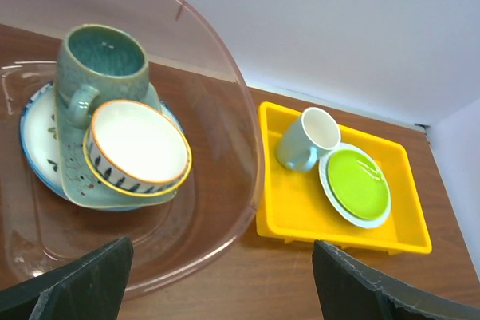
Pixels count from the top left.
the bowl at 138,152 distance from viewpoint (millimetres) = 335
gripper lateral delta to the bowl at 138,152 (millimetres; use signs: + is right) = -98
